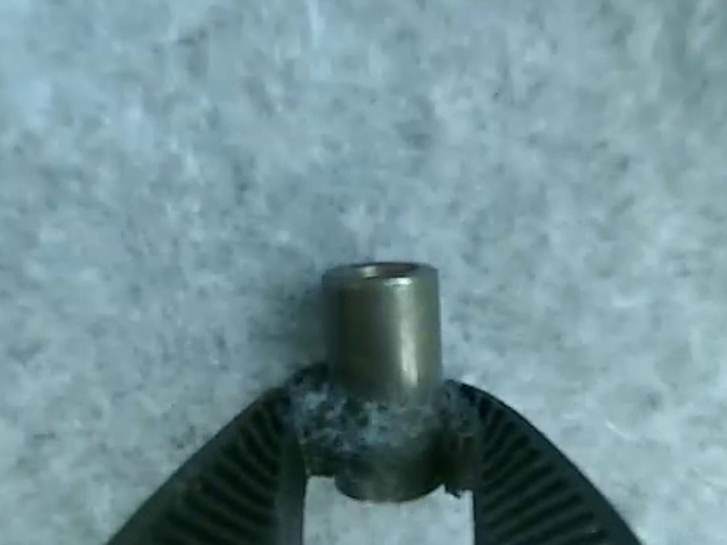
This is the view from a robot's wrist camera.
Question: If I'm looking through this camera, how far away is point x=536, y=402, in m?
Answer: 0.123 metres

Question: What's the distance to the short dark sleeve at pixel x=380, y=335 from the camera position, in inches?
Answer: 3.8 inches

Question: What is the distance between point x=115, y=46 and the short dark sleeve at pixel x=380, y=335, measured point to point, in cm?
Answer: 6.2 centimetres

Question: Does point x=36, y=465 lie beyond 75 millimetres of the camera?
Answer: yep

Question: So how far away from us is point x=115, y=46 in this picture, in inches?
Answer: 4.5 inches

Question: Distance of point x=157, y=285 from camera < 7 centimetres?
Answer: nope

